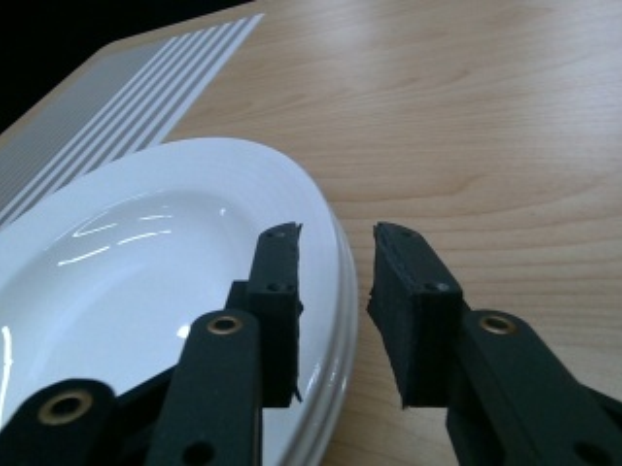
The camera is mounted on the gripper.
### Work out how far the spot at column 146, row 113 is from the spot at column 69, row 305. [meters] No need to be exact.
0.26

### In terms of depth, which comes first from the camera: the spot at column 146, row 113 or the spot at column 547, row 55?
spot at column 547, row 55

### Which has the larger distance to the camera, the spot at column 69, row 305 or the spot at column 319, row 92?
spot at column 319, row 92

### what is distance of the spot at column 611, row 233 to the camera
[meters] No need to be exact.
0.16

### Between the spot at column 449, row 96 and the spot at column 500, row 131, what's closest to the camera?
spot at column 500, row 131

### Work out how far the spot at column 547, row 55 is from the spot at column 449, row 96. [meters] No need to be exact.
0.06

